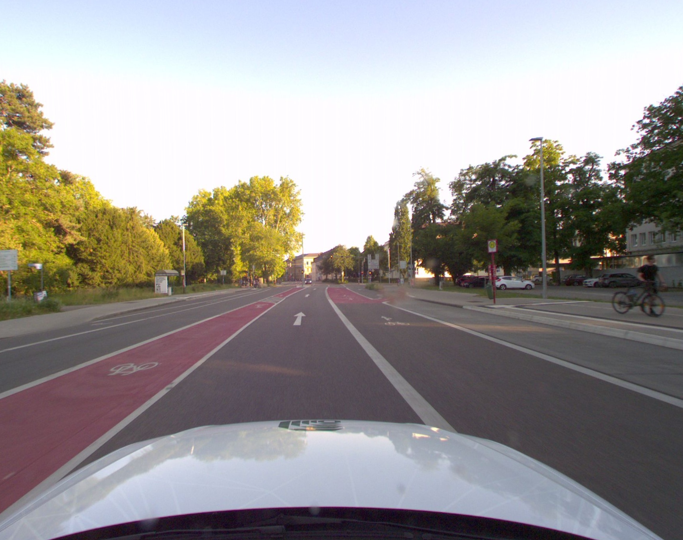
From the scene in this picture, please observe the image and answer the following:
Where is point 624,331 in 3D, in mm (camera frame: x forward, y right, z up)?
(9997, 6821, -1492)

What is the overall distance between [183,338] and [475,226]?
2208 centimetres

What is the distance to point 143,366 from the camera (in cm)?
633

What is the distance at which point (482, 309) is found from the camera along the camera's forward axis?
1779 centimetres

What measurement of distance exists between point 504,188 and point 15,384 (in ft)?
154

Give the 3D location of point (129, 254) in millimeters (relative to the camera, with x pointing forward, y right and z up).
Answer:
(67214, -39705, 2756)

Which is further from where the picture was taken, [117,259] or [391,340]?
[117,259]

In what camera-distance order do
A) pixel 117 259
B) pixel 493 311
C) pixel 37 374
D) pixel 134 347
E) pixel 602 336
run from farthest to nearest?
pixel 117 259
pixel 493 311
pixel 602 336
pixel 134 347
pixel 37 374

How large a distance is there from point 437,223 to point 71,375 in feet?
187

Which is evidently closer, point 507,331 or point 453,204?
point 507,331

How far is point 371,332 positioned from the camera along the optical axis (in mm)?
10496

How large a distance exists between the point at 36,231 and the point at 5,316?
18.7 metres

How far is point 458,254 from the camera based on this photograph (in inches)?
2017

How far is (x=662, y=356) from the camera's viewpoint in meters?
7.48

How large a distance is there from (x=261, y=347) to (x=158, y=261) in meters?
73.5

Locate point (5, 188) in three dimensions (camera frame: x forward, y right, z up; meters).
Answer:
(29.58, -28.48, 6.76)

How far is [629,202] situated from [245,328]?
37276 millimetres

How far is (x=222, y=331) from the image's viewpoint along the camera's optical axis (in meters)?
10.5

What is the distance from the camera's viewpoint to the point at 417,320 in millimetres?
13376

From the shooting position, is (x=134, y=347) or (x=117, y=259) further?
(x=117, y=259)

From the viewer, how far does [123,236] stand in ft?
216

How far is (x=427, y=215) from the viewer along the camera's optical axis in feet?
191

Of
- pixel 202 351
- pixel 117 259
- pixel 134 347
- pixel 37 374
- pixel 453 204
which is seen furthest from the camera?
pixel 117 259
